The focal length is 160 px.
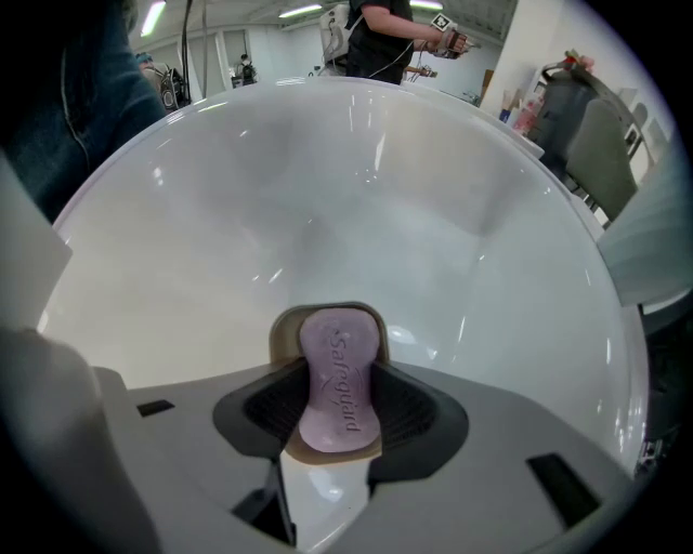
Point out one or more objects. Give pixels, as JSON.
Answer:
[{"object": "beige soap dish", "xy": [284, 330]}]

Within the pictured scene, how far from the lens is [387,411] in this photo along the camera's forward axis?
8.2 centimetres

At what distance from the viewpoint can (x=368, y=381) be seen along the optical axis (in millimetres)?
95

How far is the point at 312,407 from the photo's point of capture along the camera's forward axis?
94 millimetres

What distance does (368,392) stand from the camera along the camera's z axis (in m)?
0.095

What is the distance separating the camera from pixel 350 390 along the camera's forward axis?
93mm

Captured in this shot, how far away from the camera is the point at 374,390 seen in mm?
95

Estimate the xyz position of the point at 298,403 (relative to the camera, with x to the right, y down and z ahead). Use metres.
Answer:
(-0.029, 0.079, 0.088)

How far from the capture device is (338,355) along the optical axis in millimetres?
94

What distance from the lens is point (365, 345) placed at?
9.5 centimetres
